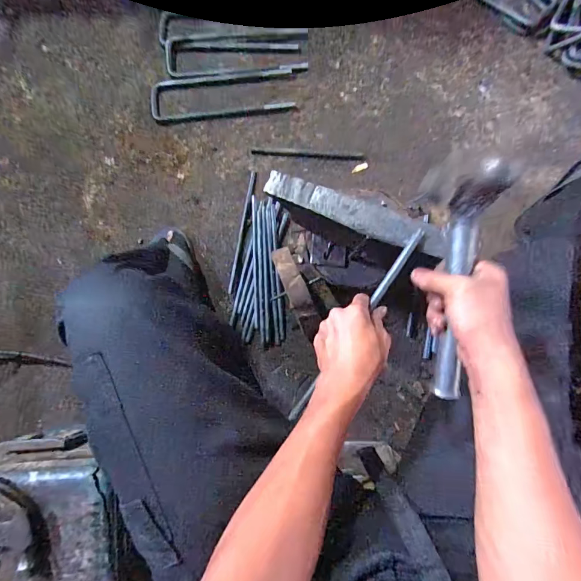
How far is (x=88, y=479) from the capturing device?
1.471 feet

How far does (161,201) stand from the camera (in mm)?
905

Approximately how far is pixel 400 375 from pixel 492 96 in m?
0.738

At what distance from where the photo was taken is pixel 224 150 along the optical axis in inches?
36.17

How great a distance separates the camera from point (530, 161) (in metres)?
0.895

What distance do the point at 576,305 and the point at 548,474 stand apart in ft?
2.368

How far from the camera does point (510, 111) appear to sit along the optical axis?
0.928 metres

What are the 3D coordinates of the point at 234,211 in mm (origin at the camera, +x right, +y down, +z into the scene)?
(-134, -190, 894)

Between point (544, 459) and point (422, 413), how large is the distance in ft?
1.756

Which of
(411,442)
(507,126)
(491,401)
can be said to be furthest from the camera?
(507,126)

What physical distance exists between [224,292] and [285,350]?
0.637ft

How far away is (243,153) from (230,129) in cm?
7.4

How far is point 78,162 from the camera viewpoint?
0.933 metres

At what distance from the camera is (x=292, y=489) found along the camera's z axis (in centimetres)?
32.1

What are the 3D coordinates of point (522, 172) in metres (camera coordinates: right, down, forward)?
(0.555, -0.283, 0.889)

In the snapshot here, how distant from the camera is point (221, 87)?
942mm

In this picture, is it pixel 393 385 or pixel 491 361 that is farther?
pixel 393 385

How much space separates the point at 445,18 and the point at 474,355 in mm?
1070

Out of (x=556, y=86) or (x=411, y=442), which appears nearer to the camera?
(x=411, y=442)

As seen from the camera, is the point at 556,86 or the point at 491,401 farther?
the point at 556,86

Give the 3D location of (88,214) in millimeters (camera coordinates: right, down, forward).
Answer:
(-494, -186, 909)

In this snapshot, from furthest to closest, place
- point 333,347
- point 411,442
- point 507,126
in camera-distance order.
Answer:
point 507,126
point 411,442
point 333,347

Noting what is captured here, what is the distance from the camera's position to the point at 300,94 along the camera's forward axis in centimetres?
95.1
